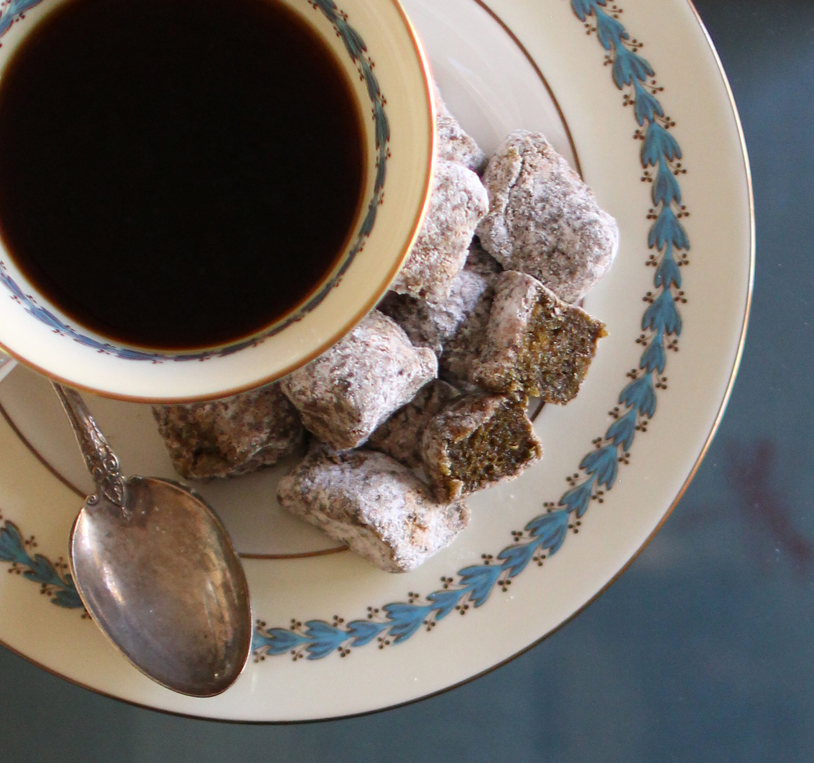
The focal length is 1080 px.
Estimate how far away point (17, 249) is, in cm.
20.4
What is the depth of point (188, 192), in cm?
20.7
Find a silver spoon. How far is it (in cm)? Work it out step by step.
Location: (158, 570)
Edges: (53, 382), (221, 690)
Size in the image = sqrt((221 - 53)**2 + (690 - 382)**2) = 351 px
Real size ~ 7.5 cm
Distance from the camera = focal length * real size / size in the image = 1080 * 7.5 / 351 = 23.1 cm
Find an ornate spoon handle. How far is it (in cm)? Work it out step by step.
Location: (93, 448)
Edges: (54, 381), (121, 507)
Size in the image = sqrt((121 - 54)**2 + (507 - 381)**2) = 143 px
Real size ~ 3.0 cm
Distance from the camera = focal length * real size / size in the image = 1080 * 3.0 / 143 = 22.7 cm
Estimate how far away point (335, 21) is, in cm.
20.3
